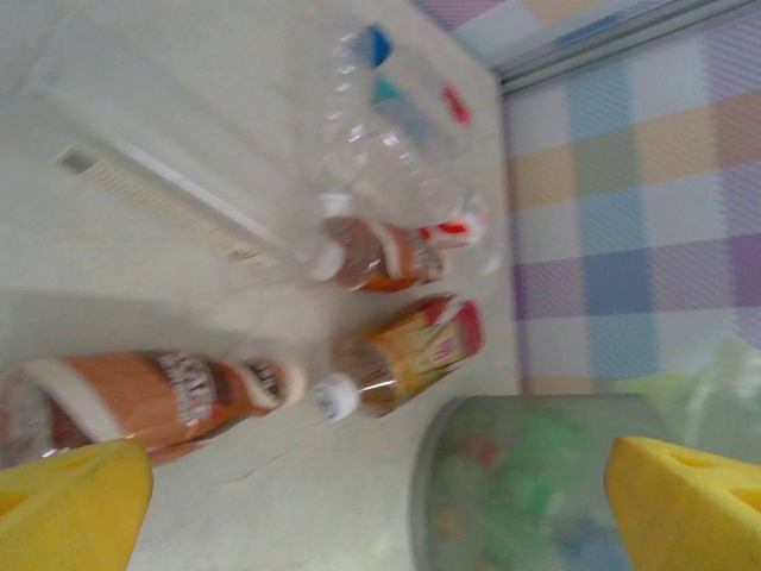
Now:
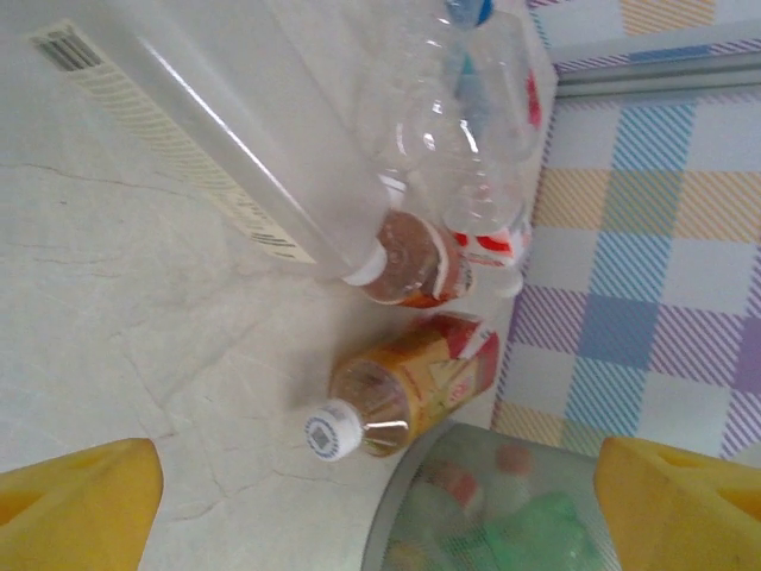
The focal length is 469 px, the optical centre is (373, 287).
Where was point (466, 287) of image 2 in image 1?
[439, 270]
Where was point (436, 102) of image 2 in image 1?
[359, 129]
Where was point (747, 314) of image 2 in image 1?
[725, 236]
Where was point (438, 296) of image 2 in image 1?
[397, 277]
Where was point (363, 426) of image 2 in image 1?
[359, 389]
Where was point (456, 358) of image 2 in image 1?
[432, 325]
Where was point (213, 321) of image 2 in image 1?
[219, 327]
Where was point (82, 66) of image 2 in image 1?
[87, 166]
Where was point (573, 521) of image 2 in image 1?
[576, 444]
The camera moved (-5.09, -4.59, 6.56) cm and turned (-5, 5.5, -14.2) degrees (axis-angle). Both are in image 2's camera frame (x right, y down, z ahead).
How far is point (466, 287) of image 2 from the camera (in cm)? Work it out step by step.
In image 1: (439, 270)
Lens distortion: small
Corrected for the turn = (439, 270) rotated by (5, -5.5, 14.2) degrees = (401, 241)
Disparity in x = 401 - 466 = -65 px
Pixels from centre = 401 - 373 = 28 px
Depth = (focal length × move right - pixels from centre × move ahead) / disparity = (469 × (-5.09) - 28 × 6.56) / (-65) = (-2387.21 - 183.68) / (-65) = -2570.89 / (-65) = 39.6 cm
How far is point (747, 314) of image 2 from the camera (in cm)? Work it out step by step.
In image 1: (725, 236)
Lens distortion: small
Corrected for the turn = (725, 236) rotated by (5, -5.5, 14.2) degrees = (667, 277)
Disparity in x = 667 - 747 = -80 px
Pixels from centre = 667 - 373 = 294 px
Depth = (focal length × move right - pixels from centre × move ahead) / disparity = (469 × (-5.09) - 294 × 6.56) / (-80) = (-2387.21 - 1928.64) / (-80) = -4315.85 / (-80) = 53.9 cm
